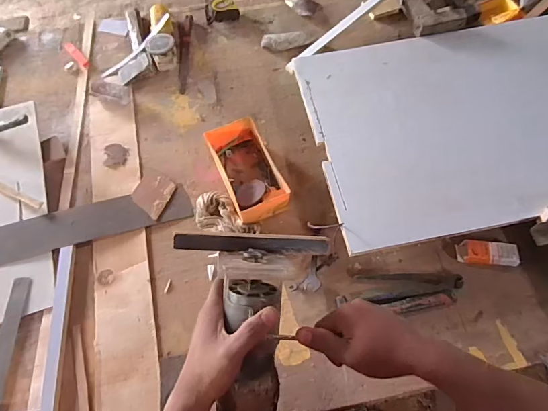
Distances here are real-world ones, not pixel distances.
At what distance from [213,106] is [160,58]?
192 mm

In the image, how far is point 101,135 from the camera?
1021 millimetres

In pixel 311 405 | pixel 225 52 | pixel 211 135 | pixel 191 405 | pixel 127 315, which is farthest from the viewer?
pixel 225 52

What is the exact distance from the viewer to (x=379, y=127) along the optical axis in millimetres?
960

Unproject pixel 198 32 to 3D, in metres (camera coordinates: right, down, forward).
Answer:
(-0.230, -0.527, 1.172)

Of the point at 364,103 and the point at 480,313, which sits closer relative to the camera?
the point at 480,313

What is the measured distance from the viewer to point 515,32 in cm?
103.6

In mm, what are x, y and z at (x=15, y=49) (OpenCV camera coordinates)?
(-775, -467, 1151)

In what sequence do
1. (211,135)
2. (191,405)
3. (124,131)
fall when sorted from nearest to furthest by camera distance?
(191,405) → (211,135) → (124,131)

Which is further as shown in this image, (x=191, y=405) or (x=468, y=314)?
(x=468, y=314)

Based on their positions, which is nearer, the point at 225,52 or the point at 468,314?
the point at 468,314

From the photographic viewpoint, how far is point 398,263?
845 mm

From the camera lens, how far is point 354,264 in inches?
32.89

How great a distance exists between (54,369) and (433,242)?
82.4cm

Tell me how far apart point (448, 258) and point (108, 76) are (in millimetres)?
1019

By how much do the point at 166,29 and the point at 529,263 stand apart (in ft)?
3.642

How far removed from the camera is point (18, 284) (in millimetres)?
828

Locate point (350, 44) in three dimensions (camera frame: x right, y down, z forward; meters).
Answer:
(0.225, -0.476, 1.137)

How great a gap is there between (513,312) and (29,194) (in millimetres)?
1103

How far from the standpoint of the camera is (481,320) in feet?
2.536

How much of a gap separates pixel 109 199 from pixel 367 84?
706 mm

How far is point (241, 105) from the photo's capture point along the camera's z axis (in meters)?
1.064

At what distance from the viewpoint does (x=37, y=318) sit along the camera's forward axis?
2.615 feet
